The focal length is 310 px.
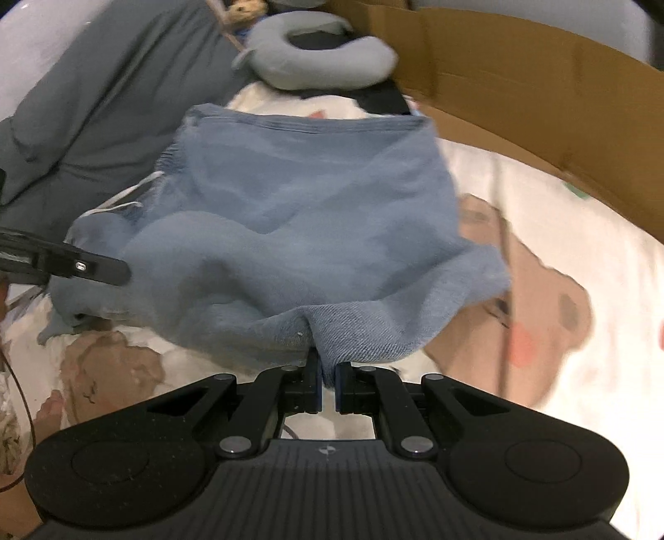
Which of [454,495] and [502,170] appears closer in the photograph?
[454,495]

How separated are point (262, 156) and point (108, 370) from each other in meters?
0.336

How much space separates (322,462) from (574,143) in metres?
0.472

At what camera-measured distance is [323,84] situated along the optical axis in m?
0.443

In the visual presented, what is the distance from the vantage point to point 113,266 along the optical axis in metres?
0.193

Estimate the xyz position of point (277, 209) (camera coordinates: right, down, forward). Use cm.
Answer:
(-5.8, -8.3, 35.7)

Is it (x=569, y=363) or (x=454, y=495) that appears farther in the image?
(x=569, y=363)

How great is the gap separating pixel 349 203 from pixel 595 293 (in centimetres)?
25.2

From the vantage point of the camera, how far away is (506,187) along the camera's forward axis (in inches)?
12.10

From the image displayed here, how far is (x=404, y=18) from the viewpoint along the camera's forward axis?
394 millimetres

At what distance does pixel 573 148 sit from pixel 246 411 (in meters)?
0.478

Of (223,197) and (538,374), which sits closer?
(538,374)

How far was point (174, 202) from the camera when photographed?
1.299ft

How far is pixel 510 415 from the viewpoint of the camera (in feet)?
0.200

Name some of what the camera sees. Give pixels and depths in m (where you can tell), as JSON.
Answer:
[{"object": "shorts", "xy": [299, 208]}, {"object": "grey neck pillow", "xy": [324, 62], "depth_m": 0.413}, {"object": "dark grey blanket", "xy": [104, 104], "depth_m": 0.411}, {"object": "sheet", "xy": [560, 291], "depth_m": 0.220}, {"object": "cardboard wall", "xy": [540, 104], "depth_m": 0.312}]

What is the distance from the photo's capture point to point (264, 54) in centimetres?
42.7

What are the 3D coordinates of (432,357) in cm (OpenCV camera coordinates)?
(8.0, 5.9, 22.5)

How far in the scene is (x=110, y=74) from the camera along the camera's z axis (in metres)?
0.380
